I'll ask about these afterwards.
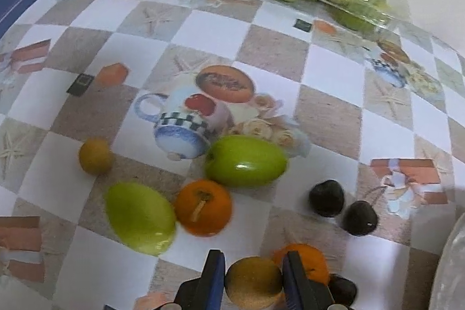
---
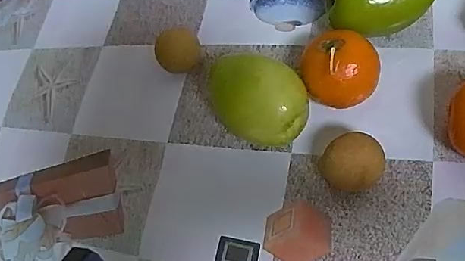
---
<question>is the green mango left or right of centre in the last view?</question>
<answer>right</answer>
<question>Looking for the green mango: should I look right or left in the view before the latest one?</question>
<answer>left</answer>
